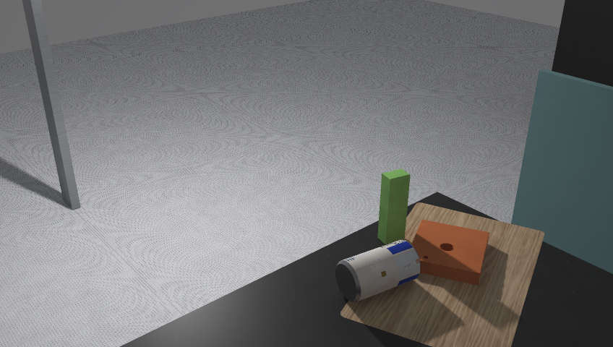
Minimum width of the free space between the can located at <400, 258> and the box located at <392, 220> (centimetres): 6 cm
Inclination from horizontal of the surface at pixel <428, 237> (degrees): 0 deg
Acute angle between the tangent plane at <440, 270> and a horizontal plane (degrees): 90 deg
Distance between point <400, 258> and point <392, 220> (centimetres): 13 cm
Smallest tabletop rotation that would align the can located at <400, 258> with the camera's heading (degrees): 60 deg
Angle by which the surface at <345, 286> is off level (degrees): 90 deg
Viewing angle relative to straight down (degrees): 63 deg
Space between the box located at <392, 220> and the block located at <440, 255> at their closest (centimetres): 2 cm
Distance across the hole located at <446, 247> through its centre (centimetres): 2 cm
